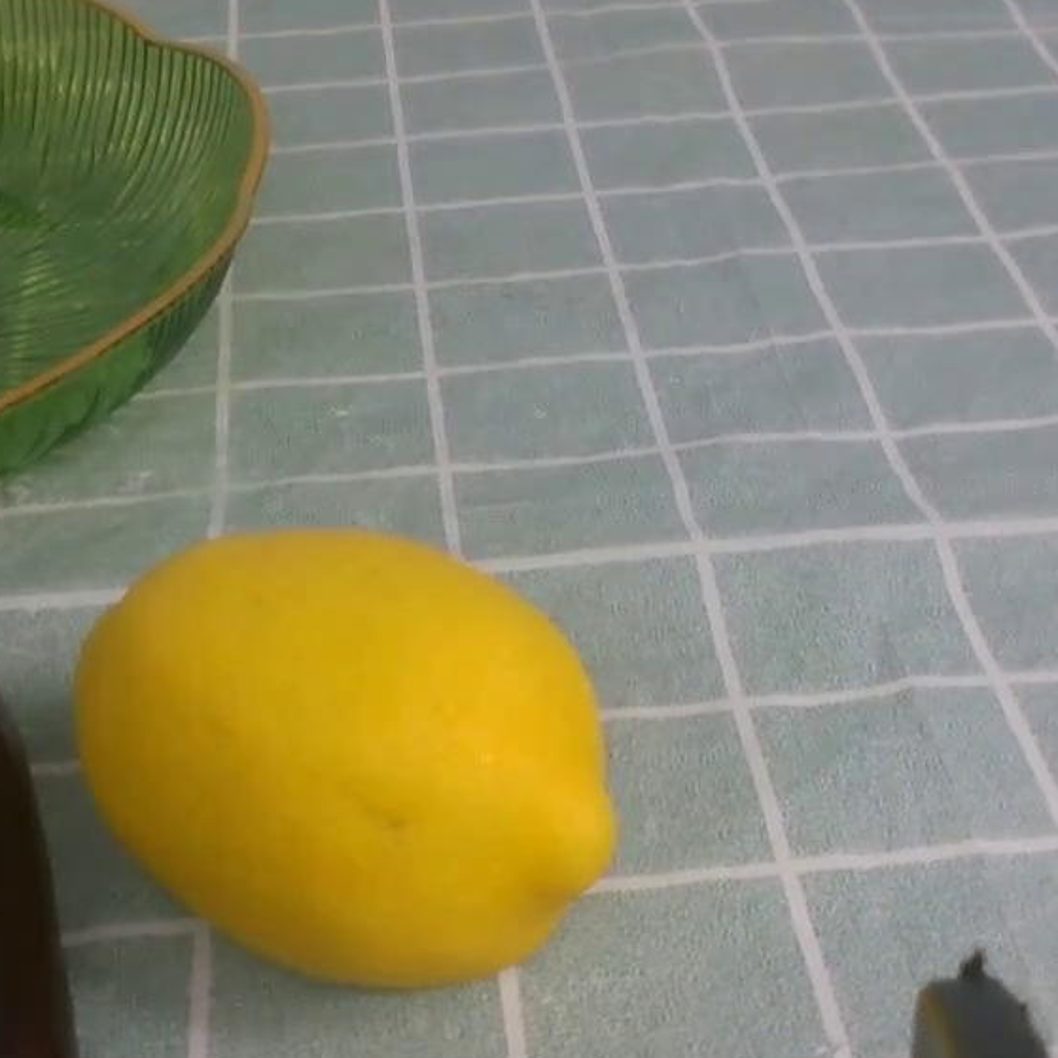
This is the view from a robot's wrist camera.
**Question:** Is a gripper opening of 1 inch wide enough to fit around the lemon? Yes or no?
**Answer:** No.

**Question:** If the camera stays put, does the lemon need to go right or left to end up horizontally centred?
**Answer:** Right.

